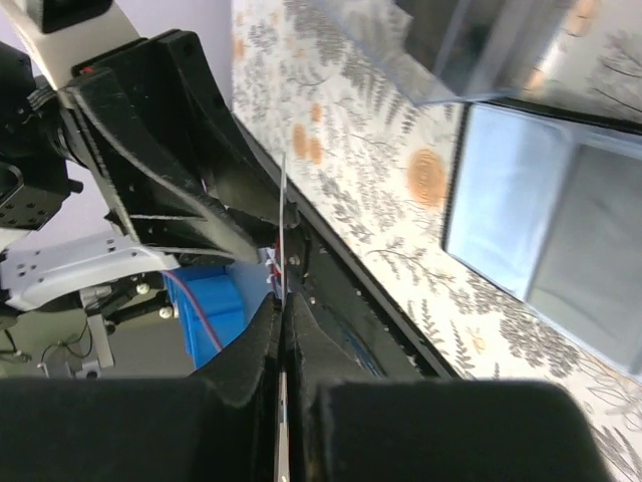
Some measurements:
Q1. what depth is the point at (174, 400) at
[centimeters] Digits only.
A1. 3.2

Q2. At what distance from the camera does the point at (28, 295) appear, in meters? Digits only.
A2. 0.461

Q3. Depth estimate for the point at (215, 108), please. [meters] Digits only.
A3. 0.235

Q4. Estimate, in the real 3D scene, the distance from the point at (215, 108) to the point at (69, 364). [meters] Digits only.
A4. 0.845

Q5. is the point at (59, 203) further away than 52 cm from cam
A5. no

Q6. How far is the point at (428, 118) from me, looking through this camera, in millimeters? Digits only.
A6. 297

